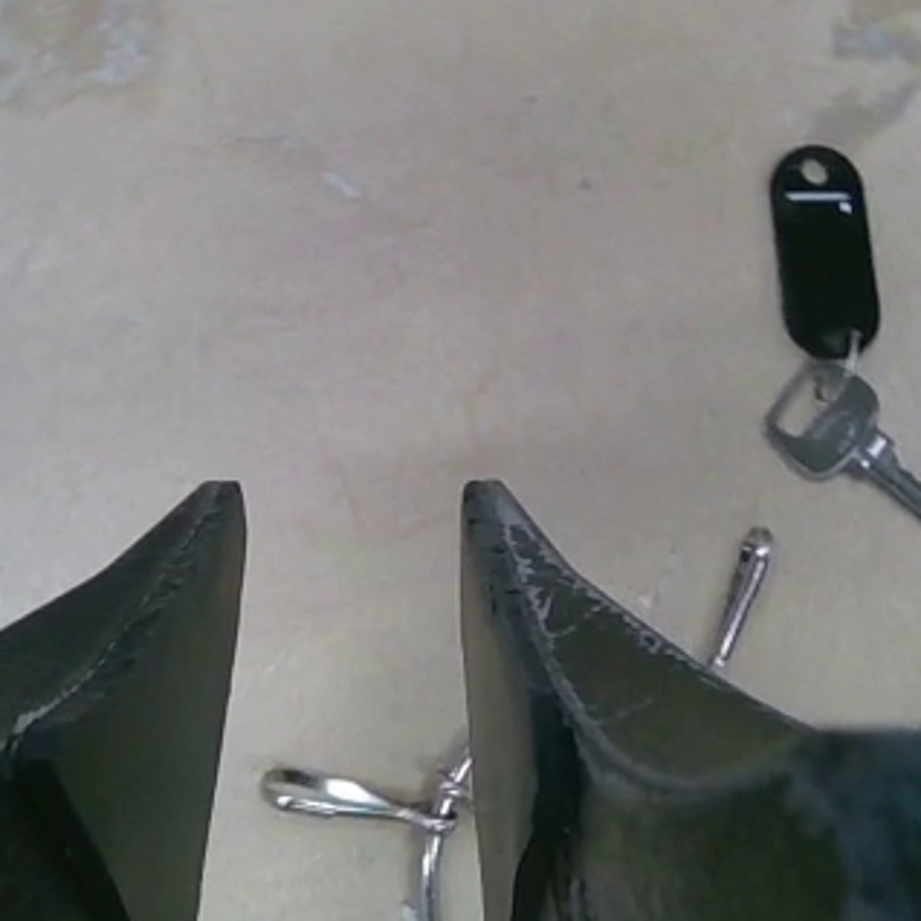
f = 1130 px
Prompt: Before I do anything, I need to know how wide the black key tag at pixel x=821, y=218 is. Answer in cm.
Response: Roughly 2.2 cm

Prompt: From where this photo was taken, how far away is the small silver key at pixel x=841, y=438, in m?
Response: Roughly 0.244 m

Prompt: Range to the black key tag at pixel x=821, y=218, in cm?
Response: Roughly 25.2 cm

